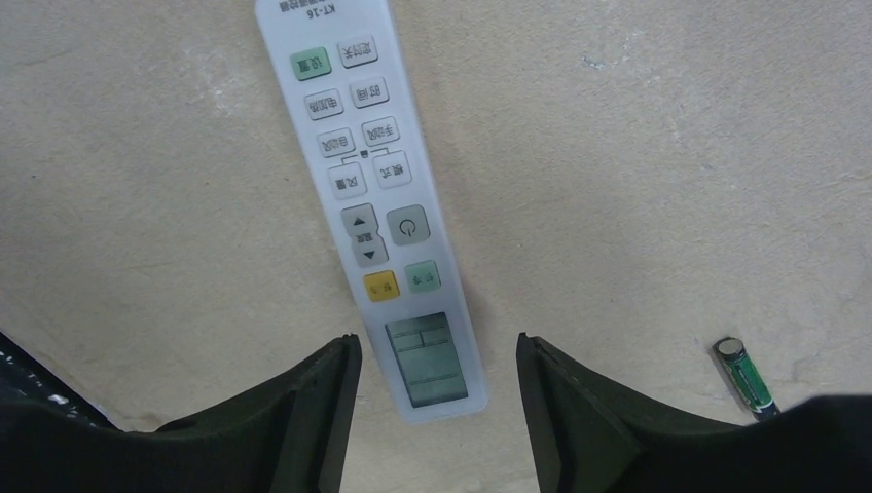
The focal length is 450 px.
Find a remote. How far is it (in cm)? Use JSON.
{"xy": [331, 41], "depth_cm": 12.0}
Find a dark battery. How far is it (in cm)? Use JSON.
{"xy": [728, 348], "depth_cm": 18.0}
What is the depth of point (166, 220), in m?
0.158
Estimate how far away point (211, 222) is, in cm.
15.8
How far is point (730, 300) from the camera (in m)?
0.174
